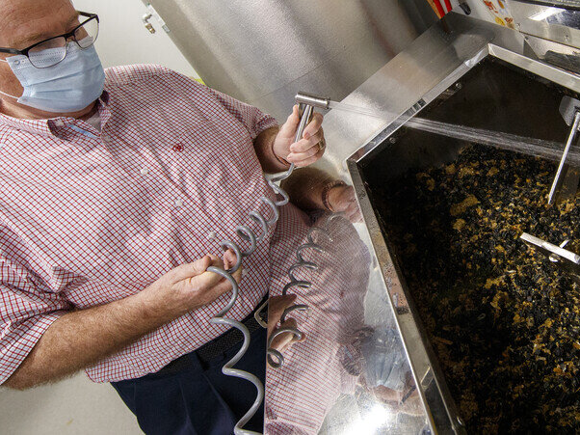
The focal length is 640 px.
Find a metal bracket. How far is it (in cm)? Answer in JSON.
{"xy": [577, 124], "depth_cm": 105.6}
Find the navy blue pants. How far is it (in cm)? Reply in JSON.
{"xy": [197, 395], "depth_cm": 125.9}
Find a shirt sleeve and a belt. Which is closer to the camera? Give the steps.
Shirt sleeve: at (228, 104), depth ≈ 137.3 cm
Belt: at (212, 346), depth ≈ 123.0 cm
Compare the depths: 123.0 < 137.3
Closer: belt
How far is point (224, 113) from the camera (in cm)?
133.9
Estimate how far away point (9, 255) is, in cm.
106.1
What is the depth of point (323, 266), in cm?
118.5
